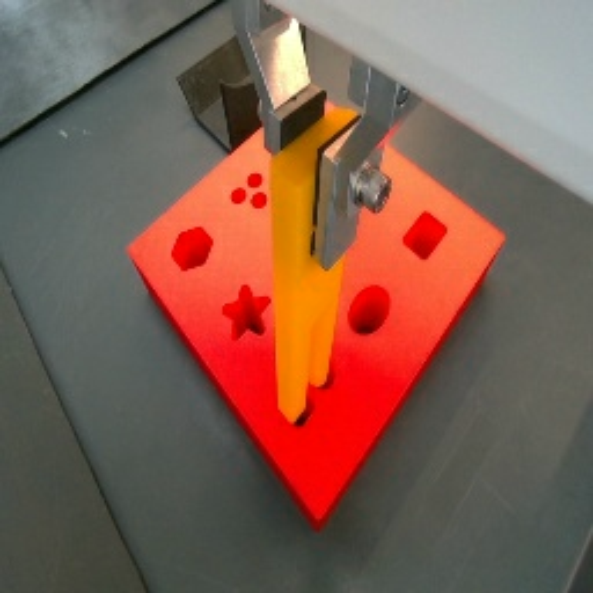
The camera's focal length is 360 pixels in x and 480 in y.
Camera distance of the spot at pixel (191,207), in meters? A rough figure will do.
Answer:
0.33 m
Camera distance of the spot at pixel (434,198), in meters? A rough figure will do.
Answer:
0.32 m
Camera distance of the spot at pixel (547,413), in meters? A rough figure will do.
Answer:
0.29 m
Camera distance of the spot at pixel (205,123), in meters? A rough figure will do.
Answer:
0.44 m
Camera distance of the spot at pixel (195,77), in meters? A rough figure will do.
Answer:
0.44 m
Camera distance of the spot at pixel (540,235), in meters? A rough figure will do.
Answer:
0.36 m
